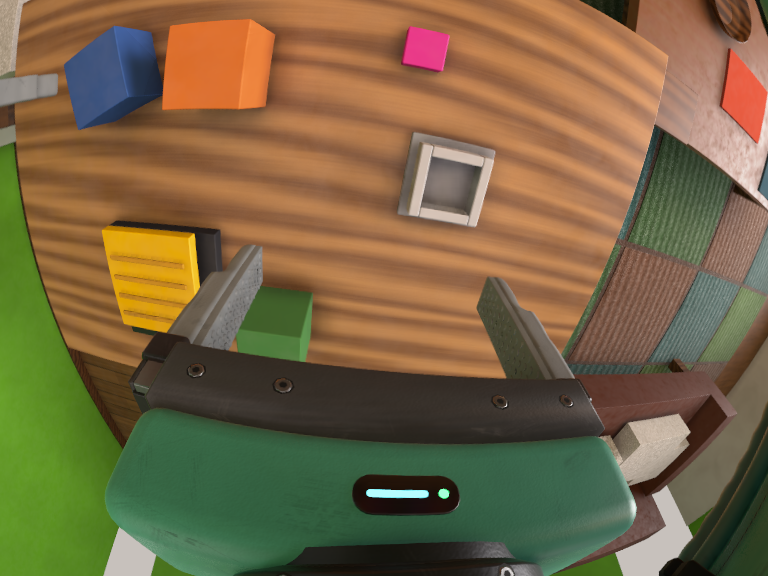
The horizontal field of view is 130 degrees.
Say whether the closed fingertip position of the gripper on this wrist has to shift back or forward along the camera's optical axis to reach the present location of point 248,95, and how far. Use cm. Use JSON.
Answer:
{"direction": "forward", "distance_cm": 13.2}

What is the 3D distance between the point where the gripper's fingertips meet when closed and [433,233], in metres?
0.314

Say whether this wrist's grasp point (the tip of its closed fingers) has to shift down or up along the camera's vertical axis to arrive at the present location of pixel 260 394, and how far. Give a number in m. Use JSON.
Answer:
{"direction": "down", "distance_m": 0.027}

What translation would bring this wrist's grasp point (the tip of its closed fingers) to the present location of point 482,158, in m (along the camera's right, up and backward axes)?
(0.122, 0.150, -0.208)

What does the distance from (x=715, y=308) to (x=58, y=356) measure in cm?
451.5

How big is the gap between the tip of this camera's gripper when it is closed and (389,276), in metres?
0.330

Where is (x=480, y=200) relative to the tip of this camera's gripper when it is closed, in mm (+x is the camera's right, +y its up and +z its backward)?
(124, 104, -235)

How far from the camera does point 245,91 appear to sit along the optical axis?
28.5 centimetres

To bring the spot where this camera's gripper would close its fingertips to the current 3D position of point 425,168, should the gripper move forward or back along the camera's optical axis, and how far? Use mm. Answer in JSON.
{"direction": "forward", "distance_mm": 214}

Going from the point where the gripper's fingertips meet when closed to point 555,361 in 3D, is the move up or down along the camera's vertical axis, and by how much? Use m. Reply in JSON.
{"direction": "down", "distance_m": 0.032}

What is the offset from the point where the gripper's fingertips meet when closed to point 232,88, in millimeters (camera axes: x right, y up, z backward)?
(-146, 193, -108)

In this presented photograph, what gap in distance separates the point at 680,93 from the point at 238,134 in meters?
1.156

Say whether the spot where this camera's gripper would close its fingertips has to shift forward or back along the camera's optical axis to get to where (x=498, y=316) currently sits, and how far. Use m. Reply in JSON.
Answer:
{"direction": "back", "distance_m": 0.018}

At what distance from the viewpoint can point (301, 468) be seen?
2.06 inches

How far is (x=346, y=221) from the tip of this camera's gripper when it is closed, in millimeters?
300

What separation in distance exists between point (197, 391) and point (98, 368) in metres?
2.593

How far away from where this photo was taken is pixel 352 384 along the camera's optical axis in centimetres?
7.3

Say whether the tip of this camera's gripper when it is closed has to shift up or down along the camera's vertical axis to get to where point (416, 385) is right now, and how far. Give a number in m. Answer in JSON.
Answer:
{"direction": "down", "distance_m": 0.027}

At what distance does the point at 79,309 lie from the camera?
504mm

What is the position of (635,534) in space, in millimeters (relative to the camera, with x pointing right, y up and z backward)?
(1788, -1752, -1475)
